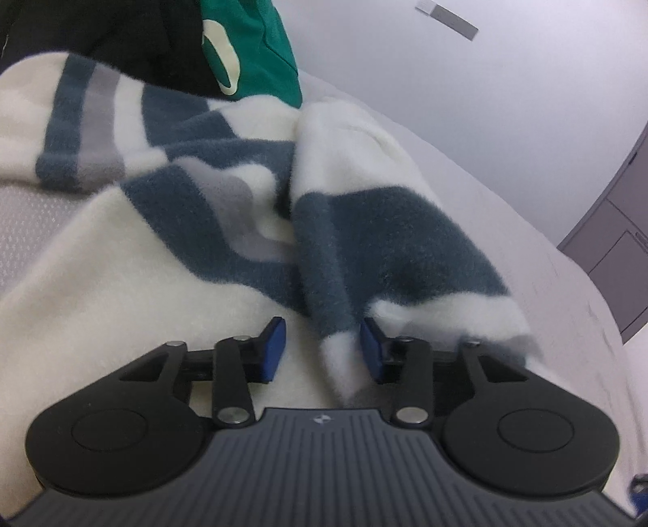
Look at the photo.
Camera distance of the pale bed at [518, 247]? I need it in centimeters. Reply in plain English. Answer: The depth of the pale bed at [518, 247] is 50.5 centimeters.
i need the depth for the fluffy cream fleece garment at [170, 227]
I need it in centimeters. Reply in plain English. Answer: The z-distance from the camera to the fluffy cream fleece garment at [170, 227] is 14.7 centimeters.
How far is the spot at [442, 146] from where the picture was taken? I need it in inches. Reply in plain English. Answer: Looking through the camera, the spot at [442, 146] is about 59.9 inches away.
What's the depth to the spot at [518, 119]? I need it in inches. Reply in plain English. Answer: The spot at [518, 119] lies at roughly 51.3 inches from the camera.
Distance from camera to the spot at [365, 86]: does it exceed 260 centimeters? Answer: No
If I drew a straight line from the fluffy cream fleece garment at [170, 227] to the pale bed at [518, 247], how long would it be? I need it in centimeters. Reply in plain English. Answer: The pale bed at [518, 247] lies at a distance from the fluffy cream fleece garment at [170, 227] of about 58.2 centimeters.
